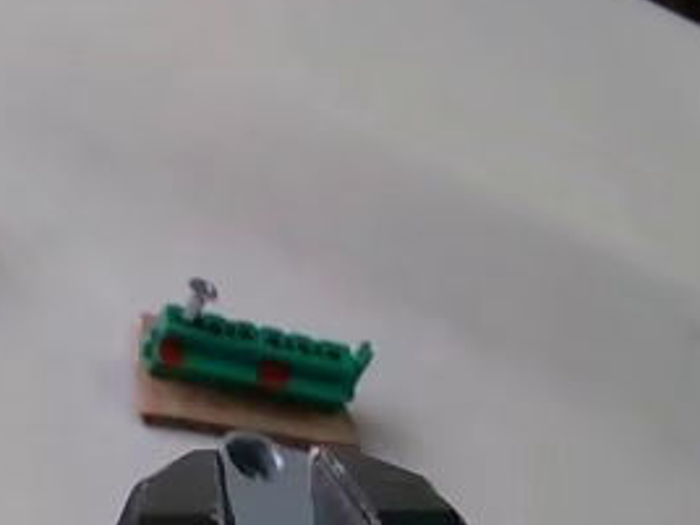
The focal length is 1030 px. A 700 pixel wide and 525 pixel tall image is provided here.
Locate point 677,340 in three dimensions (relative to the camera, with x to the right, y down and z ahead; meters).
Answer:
(0.097, 0.025, 0.329)

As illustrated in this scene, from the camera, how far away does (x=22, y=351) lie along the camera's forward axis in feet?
0.69

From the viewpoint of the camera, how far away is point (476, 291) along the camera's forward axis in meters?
0.30

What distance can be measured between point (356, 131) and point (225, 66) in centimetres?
4.7

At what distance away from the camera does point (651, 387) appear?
0.990 ft

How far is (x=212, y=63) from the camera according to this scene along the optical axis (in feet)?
1.11

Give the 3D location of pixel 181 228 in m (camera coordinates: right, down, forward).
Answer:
(-0.043, -0.009, 0.266)

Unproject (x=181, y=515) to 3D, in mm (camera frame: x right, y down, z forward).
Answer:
(-13, 19, 76)

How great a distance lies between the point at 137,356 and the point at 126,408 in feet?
0.05

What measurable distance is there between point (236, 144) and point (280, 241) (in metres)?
0.04

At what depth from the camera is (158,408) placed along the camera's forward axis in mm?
211

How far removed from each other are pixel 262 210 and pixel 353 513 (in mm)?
210

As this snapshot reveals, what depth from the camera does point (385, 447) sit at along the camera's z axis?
0.773ft

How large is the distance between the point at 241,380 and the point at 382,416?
43mm

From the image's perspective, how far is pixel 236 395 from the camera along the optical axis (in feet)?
0.73

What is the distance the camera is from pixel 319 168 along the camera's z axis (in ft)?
1.04

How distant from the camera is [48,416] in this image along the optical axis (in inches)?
7.89
